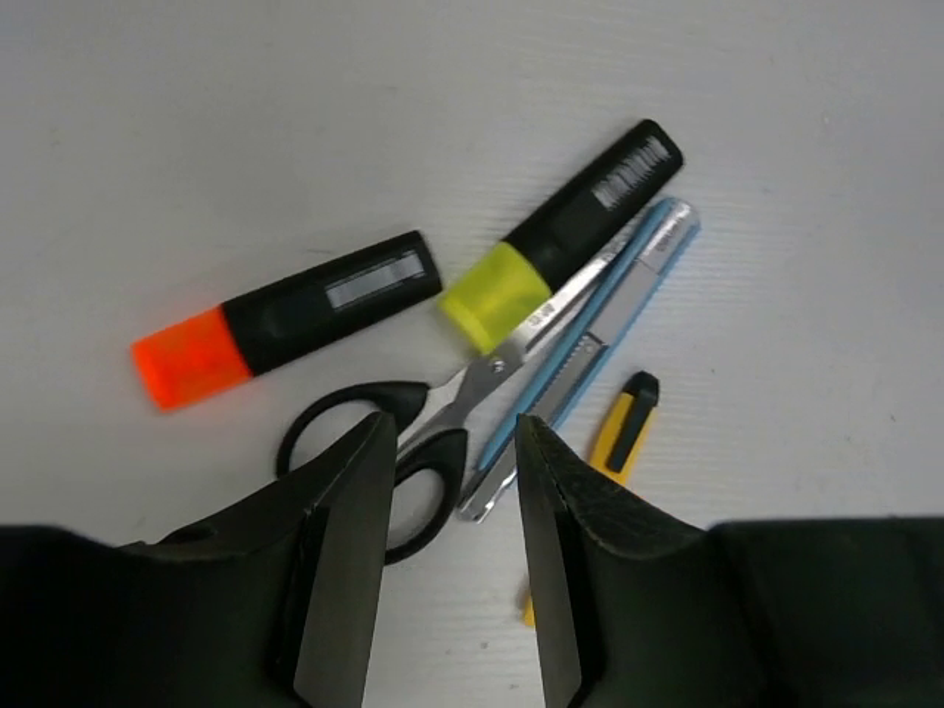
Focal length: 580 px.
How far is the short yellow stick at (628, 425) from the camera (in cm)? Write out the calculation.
Real span ≈ 1.6 cm
Opposite edges: (606, 416), (646, 433)
Span in the image = √((646 - 606)² + (433 - 416)²) = 43 px
Depth = focal length · real span / span in the image = 580 · 1.6 / 43 = 21.6 cm
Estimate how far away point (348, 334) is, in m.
0.199
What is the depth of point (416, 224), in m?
0.210
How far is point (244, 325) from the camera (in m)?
0.189
